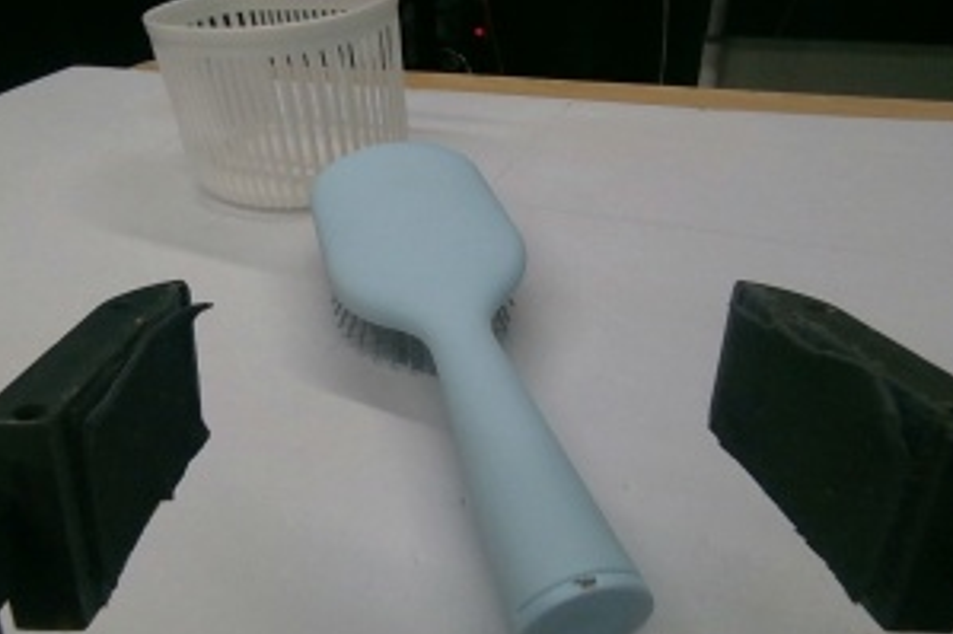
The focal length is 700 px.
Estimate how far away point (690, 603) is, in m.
0.16
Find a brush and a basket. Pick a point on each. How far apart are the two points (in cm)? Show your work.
Brush: at (419, 240), depth ≈ 24.4 cm
Basket: at (275, 78), depth ≈ 31.0 cm
Gap in the image plane ≈ 10.1 cm
Depth gap = 31.0 − 24.4 = 6.6 cm
Total distance = √(gap in the image plane² + depth gap²) = √(10.1² + 6.6²) = 12.1 cm
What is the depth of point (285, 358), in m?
0.26
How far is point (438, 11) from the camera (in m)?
1.89
